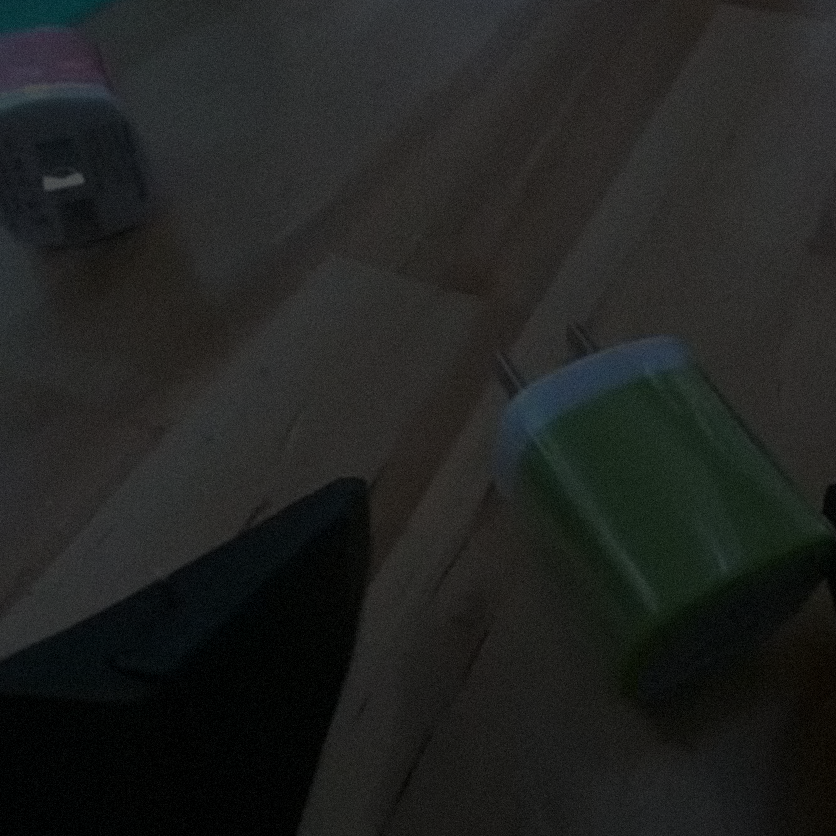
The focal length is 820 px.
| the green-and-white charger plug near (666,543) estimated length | 43 mm |
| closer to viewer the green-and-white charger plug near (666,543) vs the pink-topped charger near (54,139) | The green-and-white charger plug |
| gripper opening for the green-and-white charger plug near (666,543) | 29 mm |
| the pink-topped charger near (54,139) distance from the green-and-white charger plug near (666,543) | 135 mm |
